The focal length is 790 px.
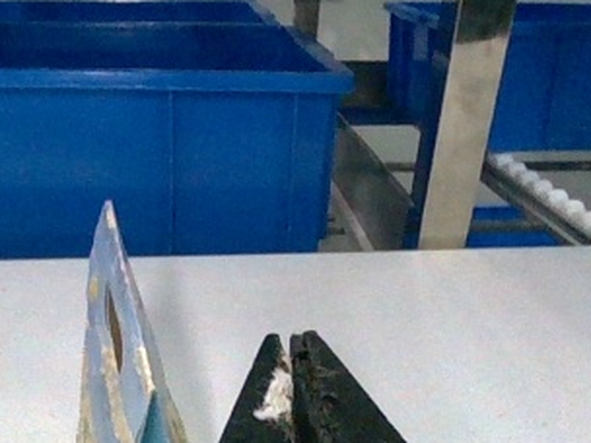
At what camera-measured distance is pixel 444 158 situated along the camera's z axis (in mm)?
573

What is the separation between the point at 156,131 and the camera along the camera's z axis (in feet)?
2.00

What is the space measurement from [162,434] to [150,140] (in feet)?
1.27

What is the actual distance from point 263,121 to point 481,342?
235 millimetres

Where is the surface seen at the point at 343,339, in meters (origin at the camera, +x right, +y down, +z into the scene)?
(0.030, 0.076, 0.519)

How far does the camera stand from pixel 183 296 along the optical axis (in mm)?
545

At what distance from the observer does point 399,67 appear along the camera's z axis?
122.5 cm

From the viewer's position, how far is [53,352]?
18.97 inches

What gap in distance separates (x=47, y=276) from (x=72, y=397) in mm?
132

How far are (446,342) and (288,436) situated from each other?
45.5cm

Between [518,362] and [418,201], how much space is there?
15.3 cm

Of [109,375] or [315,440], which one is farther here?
[109,375]

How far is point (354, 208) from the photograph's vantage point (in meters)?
0.86

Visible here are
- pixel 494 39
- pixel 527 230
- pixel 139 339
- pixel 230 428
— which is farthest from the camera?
pixel 527 230

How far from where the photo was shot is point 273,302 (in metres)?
0.55

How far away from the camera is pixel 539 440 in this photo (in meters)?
0.46

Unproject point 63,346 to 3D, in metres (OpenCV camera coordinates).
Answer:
(-0.148, 0.080, 0.488)

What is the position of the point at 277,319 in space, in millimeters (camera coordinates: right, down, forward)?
(-14, 66, 532)

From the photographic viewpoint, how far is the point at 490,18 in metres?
0.52

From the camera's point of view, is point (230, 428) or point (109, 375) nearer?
point (230, 428)

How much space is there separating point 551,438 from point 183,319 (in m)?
0.23

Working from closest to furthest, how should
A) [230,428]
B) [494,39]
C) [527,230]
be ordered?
[230,428] → [494,39] → [527,230]
